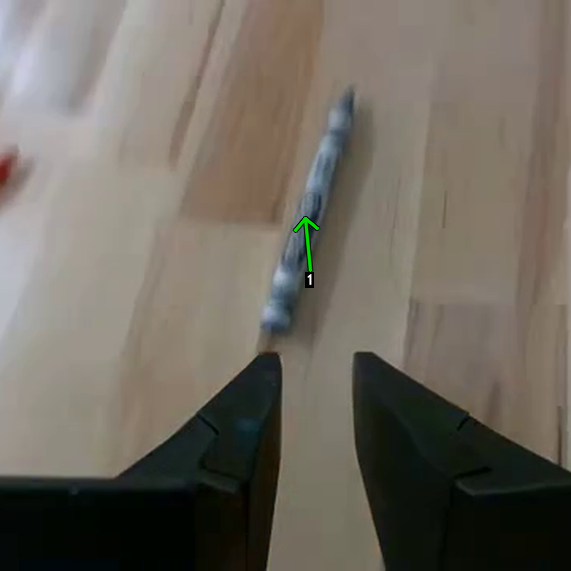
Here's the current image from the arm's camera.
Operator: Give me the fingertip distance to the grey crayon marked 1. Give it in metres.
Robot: 0.071 m.
